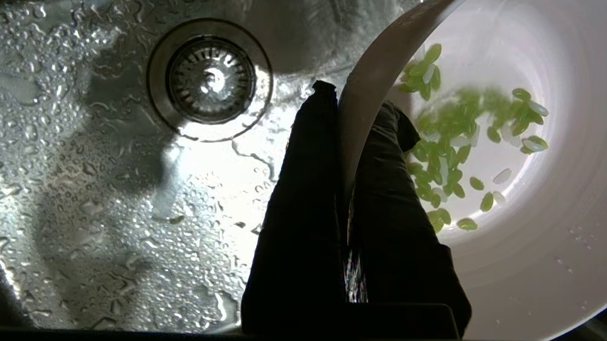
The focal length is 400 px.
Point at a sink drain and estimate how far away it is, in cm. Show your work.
Location: (209, 65)
Edges: (148, 80), (271, 80)
Size in pixels = 271 − 148 = 123 px
True size ≈ 11.3 cm
Distance from the camera = focal length × true size ÷ size in pixels = 400 × 11.3 ÷ 123 = 36.7 cm
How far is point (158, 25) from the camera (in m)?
0.348
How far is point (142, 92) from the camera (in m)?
0.359
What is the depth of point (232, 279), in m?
0.424
